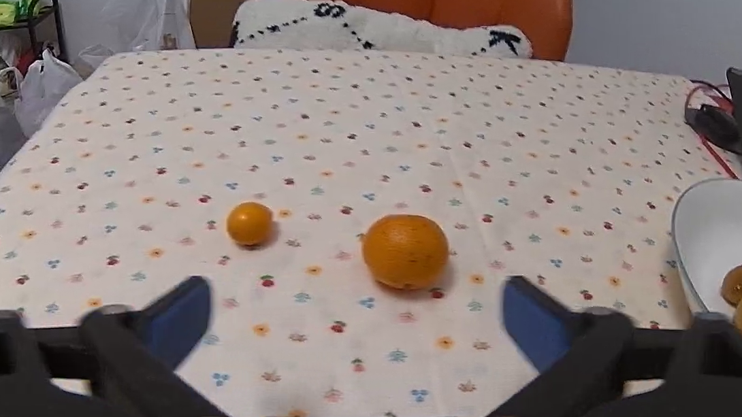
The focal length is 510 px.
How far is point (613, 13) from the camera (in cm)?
145.6
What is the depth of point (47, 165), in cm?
32.0
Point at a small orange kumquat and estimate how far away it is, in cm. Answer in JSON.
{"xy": [250, 224], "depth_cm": 27.1}
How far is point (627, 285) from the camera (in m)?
0.270
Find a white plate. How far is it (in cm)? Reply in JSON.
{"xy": [705, 226], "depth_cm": 28.7}
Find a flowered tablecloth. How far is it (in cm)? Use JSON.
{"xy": [337, 130], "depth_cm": 38.7}
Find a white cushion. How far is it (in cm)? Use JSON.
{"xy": [378, 28], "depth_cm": 76.0}
